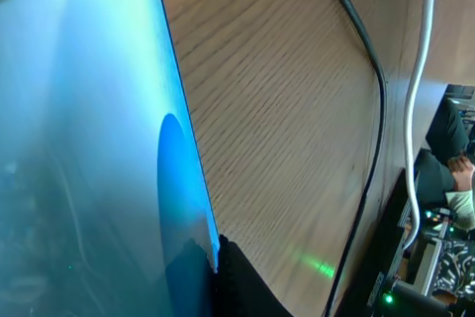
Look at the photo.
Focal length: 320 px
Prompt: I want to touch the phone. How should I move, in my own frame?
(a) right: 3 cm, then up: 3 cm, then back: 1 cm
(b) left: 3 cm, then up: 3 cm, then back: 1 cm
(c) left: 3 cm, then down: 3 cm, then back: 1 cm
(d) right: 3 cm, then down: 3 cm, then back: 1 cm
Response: (b) left: 3 cm, then up: 3 cm, then back: 1 cm

